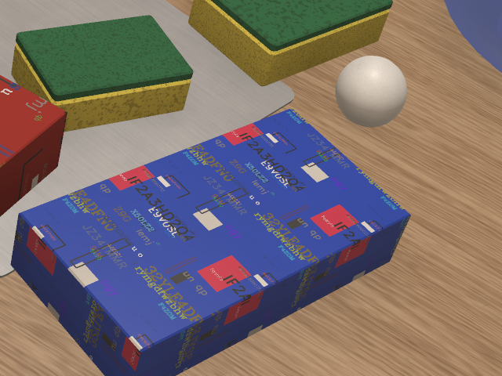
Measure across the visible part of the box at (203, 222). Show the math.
Actual span ≈ 10.2 cm
Opposite edges: (176, 152), (248, 336)
Span in pixels = √((248 − 176)² + (336 − 152)²) = 198 px
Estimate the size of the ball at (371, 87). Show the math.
Actual span ≈ 4.2 cm
Opposite edges: (371, 56), (371, 127)
Span in pixels = 127 − 56 = 71 px
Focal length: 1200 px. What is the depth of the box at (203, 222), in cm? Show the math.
Depth = focal length × actual span ÷ span in pixels = 1200 × 10.2 ÷ 198 = 61.8 cm
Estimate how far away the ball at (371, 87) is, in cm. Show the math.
Depth = focal length × actual span ÷ span in pixels = 1200 × 4.2 ÷ 71 = 71.0 cm
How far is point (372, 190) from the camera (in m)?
0.62
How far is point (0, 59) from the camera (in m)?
0.69
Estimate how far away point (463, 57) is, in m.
0.81
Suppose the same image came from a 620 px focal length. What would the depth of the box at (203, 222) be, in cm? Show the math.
Depth = focal length × actual span ÷ span in pixels = 620 × 10.2 ÷ 198 = 31.9 cm
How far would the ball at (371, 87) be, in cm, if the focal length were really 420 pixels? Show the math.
Depth = focal length × actual span ÷ span in pixels = 420 × 4.2 ÷ 71 = 24.8 cm
